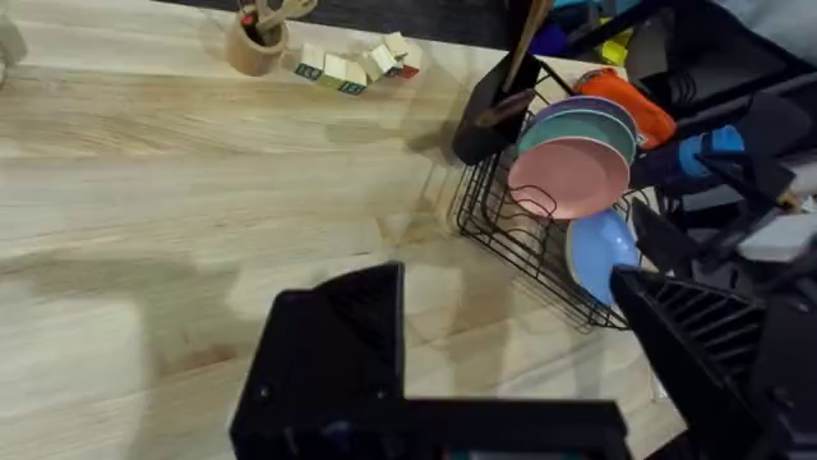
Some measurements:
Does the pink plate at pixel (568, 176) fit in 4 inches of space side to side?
No.

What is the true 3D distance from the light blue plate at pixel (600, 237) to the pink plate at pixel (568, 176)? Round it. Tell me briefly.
6 inches or so.

